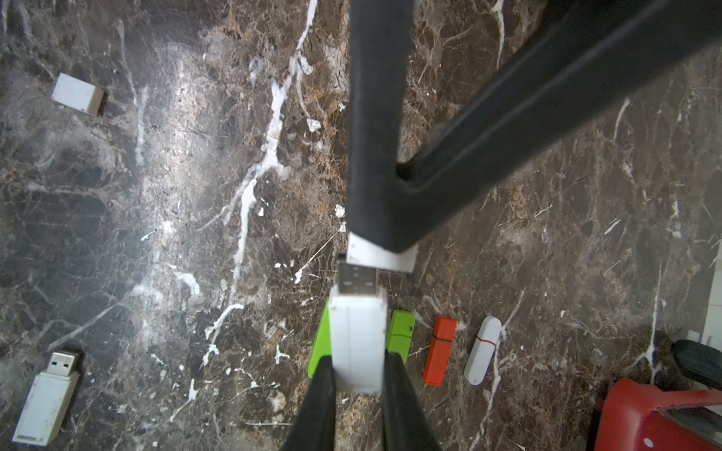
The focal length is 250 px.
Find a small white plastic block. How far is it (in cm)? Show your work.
Location: (79, 94)
Endpoints: (72, 108), (83, 81)
Size in pixels = √((83 − 72)² + (108 − 81)²) = 29 px
Real size ≈ 1.6 cm
Distance from the camera = focal length × real size ÷ size in pixels = 250 × 1.6 ÷ 29 = 13.8 cm
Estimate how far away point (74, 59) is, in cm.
15.4
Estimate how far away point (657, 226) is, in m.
0.288
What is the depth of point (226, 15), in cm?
17.2
